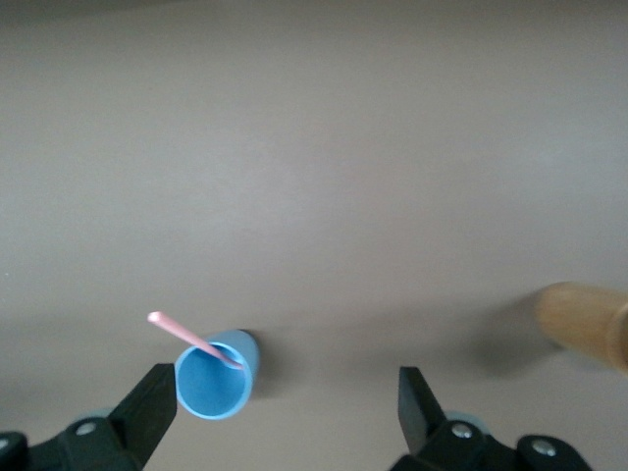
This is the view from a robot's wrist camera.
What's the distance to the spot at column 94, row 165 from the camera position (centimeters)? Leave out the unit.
50
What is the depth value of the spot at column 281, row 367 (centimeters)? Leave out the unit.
49
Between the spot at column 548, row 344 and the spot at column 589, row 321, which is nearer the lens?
spot at column 589, row 321
